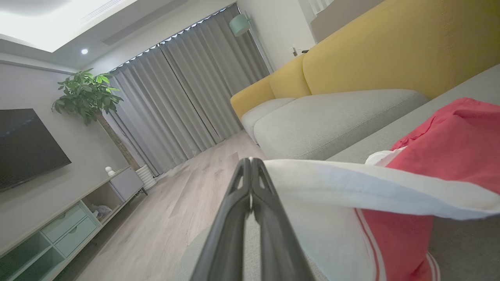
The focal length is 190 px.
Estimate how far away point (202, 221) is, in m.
1.300
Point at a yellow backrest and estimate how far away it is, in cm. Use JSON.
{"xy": [419, 44], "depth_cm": 64.2}
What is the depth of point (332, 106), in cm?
87.9
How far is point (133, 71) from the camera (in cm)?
331.8
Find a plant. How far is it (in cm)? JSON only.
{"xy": [87, 98], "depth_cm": 256.2}
